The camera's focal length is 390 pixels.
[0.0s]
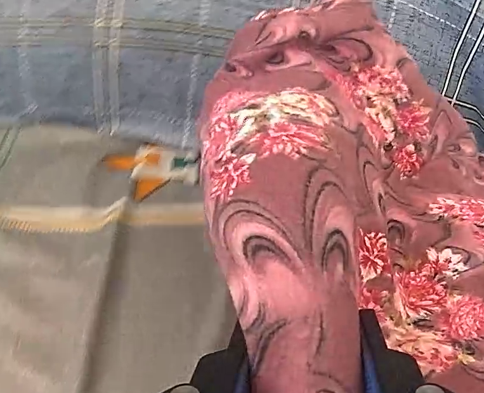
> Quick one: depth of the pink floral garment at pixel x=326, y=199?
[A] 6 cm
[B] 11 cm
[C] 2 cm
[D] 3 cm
[B]
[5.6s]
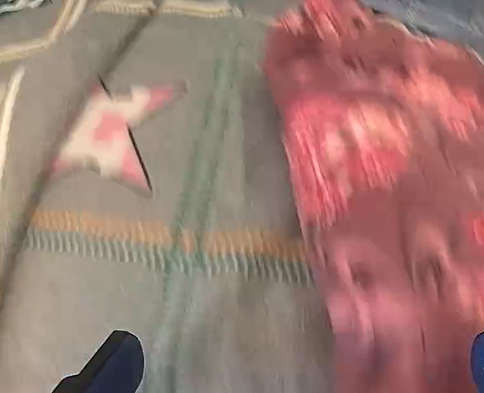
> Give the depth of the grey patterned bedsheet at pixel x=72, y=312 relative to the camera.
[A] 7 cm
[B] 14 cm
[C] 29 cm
[B]
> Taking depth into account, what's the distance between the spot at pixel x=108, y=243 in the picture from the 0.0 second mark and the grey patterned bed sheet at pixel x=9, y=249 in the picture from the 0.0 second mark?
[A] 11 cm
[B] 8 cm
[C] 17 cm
[B]
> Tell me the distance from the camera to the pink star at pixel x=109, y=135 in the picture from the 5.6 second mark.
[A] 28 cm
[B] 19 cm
[B]
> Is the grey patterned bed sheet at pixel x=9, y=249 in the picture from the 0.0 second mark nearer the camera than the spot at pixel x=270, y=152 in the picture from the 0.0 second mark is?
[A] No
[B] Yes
[A]
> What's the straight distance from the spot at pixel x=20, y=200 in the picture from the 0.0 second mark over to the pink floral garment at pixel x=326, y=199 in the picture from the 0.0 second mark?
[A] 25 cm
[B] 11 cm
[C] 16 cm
[A]
